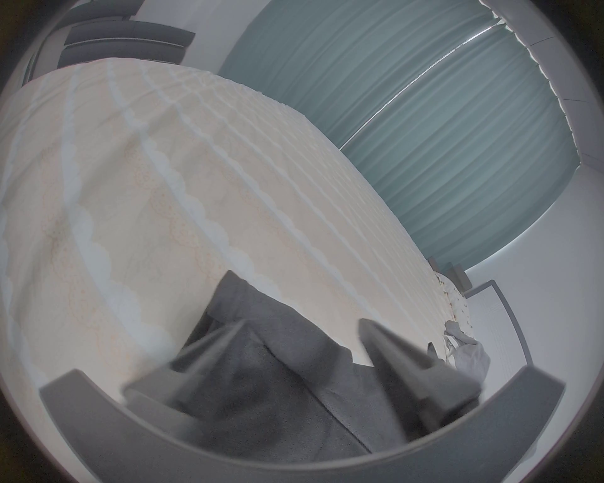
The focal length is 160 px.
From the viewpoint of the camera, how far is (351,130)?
1.115 m

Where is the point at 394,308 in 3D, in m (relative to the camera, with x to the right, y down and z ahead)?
(0.162, 0.116, 0.248)

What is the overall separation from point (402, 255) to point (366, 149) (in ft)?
3.420

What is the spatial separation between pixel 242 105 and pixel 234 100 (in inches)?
1.01

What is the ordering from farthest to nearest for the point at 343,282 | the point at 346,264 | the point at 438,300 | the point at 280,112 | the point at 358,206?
the point at 438,300
the point at 280,112
the point at 358,206
the point at 346,264
the point at 343,282

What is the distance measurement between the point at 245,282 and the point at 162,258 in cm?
5.6

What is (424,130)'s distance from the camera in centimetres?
90.8

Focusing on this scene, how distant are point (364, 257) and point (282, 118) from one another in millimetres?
515

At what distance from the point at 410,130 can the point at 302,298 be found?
4.847 feet

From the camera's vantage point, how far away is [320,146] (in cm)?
57.3

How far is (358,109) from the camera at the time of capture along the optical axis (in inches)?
39.94

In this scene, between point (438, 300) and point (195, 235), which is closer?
point (195, 235)

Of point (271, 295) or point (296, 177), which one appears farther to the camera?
point (296, 177)

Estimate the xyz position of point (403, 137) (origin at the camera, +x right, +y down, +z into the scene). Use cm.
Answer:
(79.1, -80.5, 100.5)

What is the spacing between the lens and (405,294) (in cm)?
32.2

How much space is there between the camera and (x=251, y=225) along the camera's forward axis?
14.4cm

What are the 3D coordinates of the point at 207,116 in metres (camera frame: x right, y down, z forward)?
(-0.146, -0.197, 0.195)

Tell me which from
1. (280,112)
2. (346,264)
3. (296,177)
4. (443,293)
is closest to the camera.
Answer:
(346,264)

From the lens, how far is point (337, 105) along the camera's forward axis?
1.045m

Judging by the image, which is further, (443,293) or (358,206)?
(443,293)

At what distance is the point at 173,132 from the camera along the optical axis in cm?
13.1

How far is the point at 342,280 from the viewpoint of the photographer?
19.1 centimetres

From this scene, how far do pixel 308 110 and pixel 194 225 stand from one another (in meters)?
1.496
